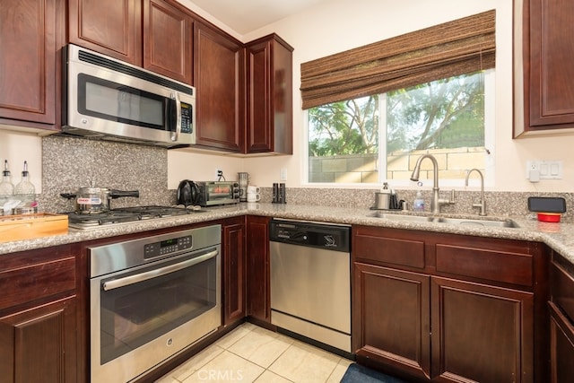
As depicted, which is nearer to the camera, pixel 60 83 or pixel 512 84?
pixel 60 83

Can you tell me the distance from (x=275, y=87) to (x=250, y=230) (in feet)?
4.05

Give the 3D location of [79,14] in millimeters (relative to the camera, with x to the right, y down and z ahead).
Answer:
(-1083, -922, 1430)

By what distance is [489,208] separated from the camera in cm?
176

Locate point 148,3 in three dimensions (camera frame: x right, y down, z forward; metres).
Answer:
(-0.88, -1.19, 1.74)

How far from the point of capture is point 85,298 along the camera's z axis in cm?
120

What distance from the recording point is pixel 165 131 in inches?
70.7

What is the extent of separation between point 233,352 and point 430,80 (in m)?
2.26

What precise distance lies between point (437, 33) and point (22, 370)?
280cm

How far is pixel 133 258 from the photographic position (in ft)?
4.43

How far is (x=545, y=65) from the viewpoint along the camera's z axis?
1.37m

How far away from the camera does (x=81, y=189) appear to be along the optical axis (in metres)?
1.59

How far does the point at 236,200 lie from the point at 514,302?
6.46ft

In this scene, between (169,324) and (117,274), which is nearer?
(117,274)

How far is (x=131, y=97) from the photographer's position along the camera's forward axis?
5.33ft

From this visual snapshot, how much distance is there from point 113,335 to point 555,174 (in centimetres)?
253

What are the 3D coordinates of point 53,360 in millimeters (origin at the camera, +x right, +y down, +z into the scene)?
(-946, 683, 1110)

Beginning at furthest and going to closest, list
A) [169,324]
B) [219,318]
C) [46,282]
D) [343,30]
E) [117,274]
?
[343,30]
[219,318]
[169,324]
[117,274]
[46,282]

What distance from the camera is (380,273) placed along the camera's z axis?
5.09 feet

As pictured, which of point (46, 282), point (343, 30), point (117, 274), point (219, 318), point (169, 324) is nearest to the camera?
point (46, 282)

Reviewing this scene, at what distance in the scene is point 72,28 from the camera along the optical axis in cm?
140

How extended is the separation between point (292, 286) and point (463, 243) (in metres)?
1.05

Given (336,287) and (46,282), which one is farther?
(336,287)
